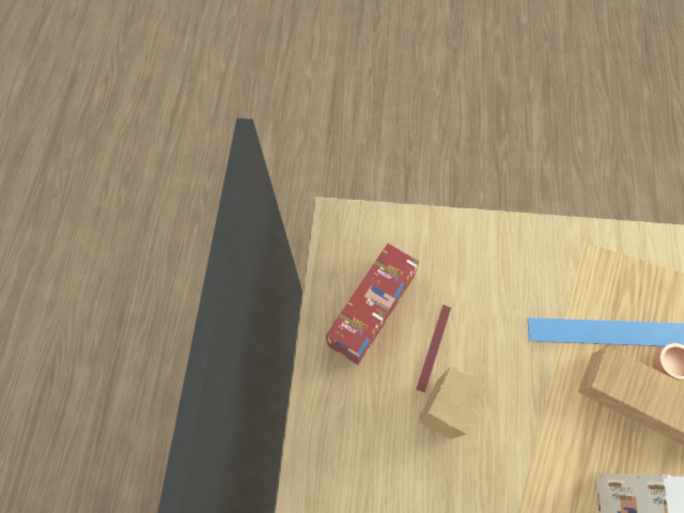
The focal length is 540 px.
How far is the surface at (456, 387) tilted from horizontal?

0°

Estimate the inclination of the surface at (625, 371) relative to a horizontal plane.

0°

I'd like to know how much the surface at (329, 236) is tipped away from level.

0°

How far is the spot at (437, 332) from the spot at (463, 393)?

13.8 centimeters

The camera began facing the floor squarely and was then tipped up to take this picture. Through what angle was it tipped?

21°

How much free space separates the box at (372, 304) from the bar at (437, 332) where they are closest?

5.3 centimeters

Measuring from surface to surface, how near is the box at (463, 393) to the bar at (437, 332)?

0.7 centimeters

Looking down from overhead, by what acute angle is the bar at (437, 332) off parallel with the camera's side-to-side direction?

70°

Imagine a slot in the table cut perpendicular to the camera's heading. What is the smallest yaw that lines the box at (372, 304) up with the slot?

57°

